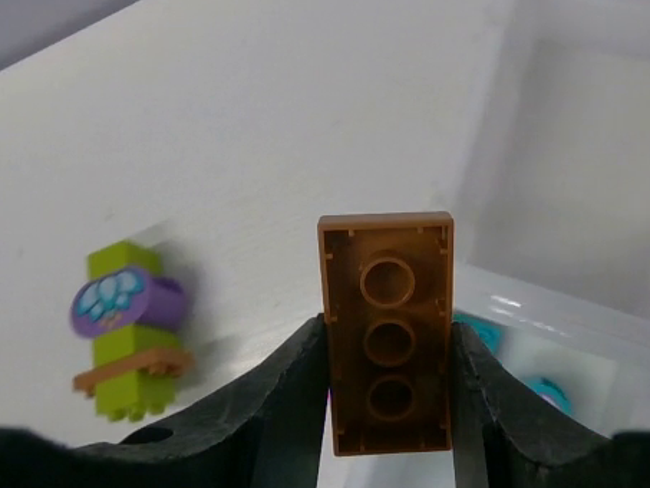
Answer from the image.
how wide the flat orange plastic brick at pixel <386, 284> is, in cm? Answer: around 2.9 centimetres
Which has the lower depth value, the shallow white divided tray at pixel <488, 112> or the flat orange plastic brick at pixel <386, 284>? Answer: the flat orange plastic brick
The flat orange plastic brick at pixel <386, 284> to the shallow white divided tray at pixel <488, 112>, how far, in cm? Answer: around 15.3 centimetres
